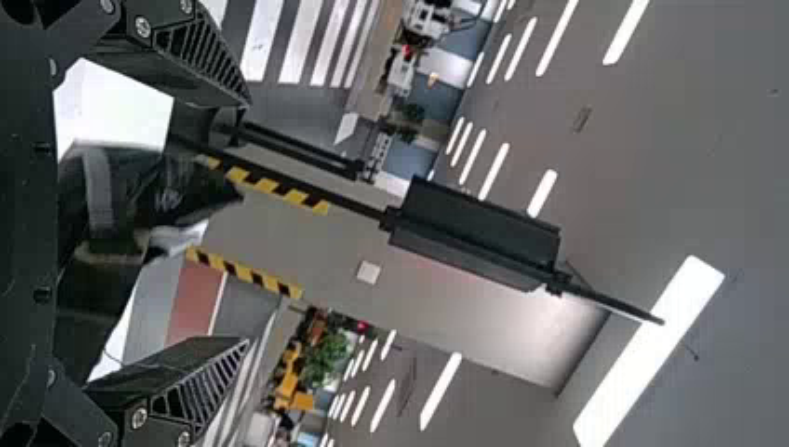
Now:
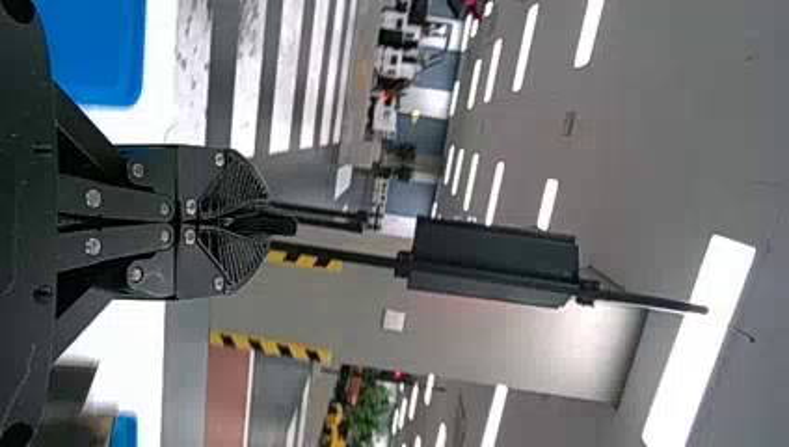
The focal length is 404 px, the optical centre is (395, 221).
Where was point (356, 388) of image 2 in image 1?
[318, 331]
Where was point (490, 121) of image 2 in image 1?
[505, 101]
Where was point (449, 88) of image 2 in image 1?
[472, 57]
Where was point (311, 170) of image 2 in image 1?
[317, 109]
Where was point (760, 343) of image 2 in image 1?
[702, 363]
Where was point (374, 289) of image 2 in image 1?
[356, 238]
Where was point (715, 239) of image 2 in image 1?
[690, 259]
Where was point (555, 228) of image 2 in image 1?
[543, 217]
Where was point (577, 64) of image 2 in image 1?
[606, 60]
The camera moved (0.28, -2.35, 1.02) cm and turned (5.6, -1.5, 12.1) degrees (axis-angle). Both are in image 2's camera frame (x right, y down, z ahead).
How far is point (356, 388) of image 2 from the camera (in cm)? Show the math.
Same point in image 1: (318, 331)
Lens distortion: small
Without the rotation = (318, 331) rotated by (-5.6, 1.5, -12.1) degrees = (356, 387)
Parallax in y = 387 − 388 = -1 px, too small to triangulate
Estimated depth ≈ 754.2 cm
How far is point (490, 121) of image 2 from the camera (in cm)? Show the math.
Same point in image 1: (505, 101)
Lens distortion: small
Without the rotation = (505, 101) rotated by (-5.6, 1.5, -12.1) degrees = (490, 121)
Parallax in x = 490 − 490 = 0 px, too small to triangulate
Estimated depth ≈ 713.2 cm
